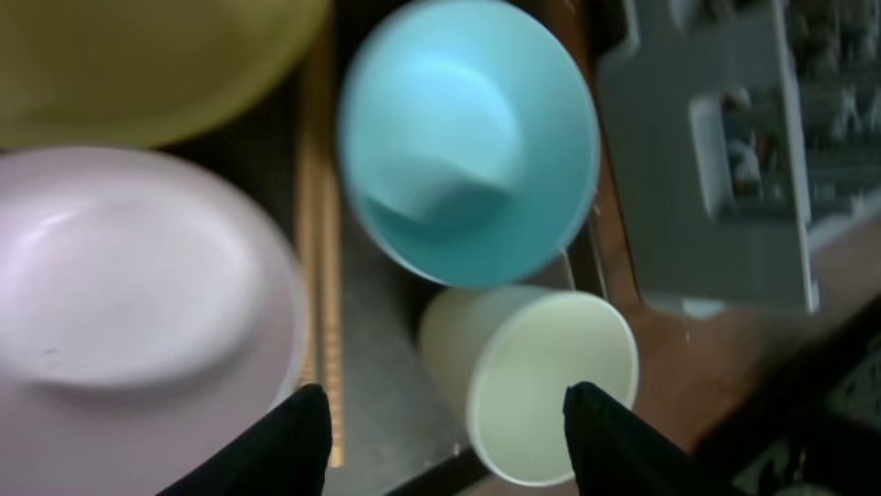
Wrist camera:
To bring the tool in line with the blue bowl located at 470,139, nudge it right.
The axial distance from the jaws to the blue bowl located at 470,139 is 16.1 centimeters.
